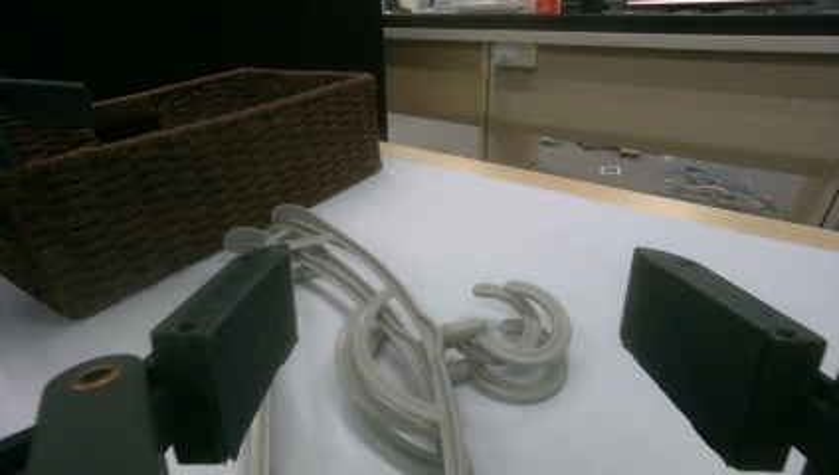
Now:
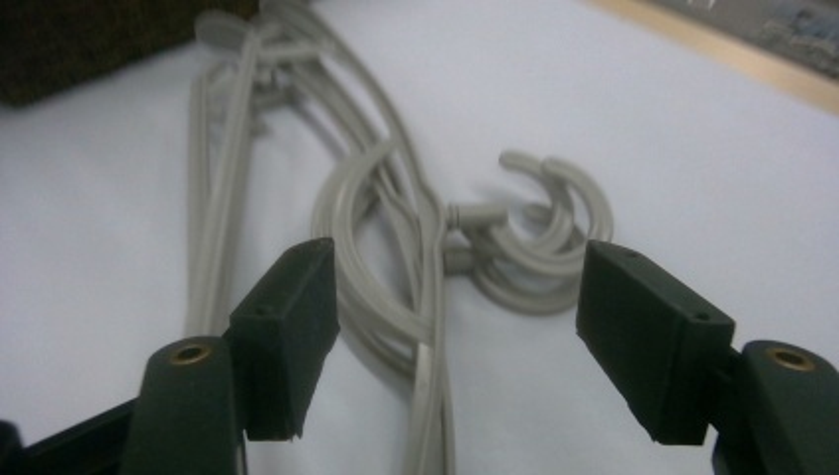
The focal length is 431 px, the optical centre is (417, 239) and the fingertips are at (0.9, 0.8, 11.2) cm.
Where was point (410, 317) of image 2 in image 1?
[427, 406]
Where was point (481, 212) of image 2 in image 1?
[468, 326]
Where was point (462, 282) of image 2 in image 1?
[465, 388]
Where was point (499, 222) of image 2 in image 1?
[483, 331]
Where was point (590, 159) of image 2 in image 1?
[543, 283]
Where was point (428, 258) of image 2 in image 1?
[435, 366]
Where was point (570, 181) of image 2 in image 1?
[530, 295]
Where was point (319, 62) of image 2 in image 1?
[323, 249]
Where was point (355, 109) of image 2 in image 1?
[356, 278]
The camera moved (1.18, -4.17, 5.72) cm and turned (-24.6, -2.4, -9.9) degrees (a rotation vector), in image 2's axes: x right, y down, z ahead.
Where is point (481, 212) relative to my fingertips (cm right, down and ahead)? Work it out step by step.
Same point in image 1: (468, 326)
Lens distortion: small
Corrected for the turn = (468, 326) rotated by (24.6, 2.4, 9.9) degrees = (487, 148)
Shift in y = 148 − 212 = -64 px
Pixels from centre = 148 − 239 = -91 px
Depth = (focal length × move down − pixels from centre × move ahead) ÷ shift = (431 × (-4.17) − (-91) × 5.72) ÷ (-64) = (-1797.27 − (-520.52)) ÷ (-64) = -1276.75 ÷ (-64) = 19.9 cm
Right of the camera = (x − centre x) × depth ÷ focal length = (481 − 417) × 19.9 ÷ 431 = 3.0 cm
Down from the camera = (y − centre y) × depth ÷ focal length = (212 − 239) × 19.9 ÷ 431 = -1.2 cm
From the fingertips = (right, down, depth) − fingertips = (3.0, -1.2, 19.9) − (0.9, 0.8, 11.2) = (2.1, -2.0, 8.7) cm
Is that point where the fingertips would close? no
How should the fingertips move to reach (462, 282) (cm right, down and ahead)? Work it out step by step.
Same point in image 1: (465, 388)
Lens distortion: small
Corrected for the turn = (465, 388) rotated by (24.6, 2.4, 9.9) degrees = (471, 206)
Shift in y = 206 − 282 = -76 px
Pixels from centre = 206 − 239 = -33 px
Depth = (focal length × move down − pixels from centre × move ahead) ÷ shift = (431 × (-4.17) − (-33) × 5.72) ÷ (-76) = (-1797.27 − (-188.76)) ÷ (-76) = -1608.51 ÷ (-76) = 21.2 cm
Right of the camera = (x − centre x) × depth ÷ focal length = (462 − 417) × 21.2 ÷ 431 = 2.2 cm
Down from the camera = (y − centre y) × depth ÷ focal length = (282 − 239) × 21.2 ÷ 431 = 2.1 cm
From the fingertips = (right, down, depth) − fingertips = (2.2, 2.1, 21.2) − (0.9, 0.8, 11.2) = (1.3, 1.3, 10.0) cm
Is that point where the fingertips would close? no
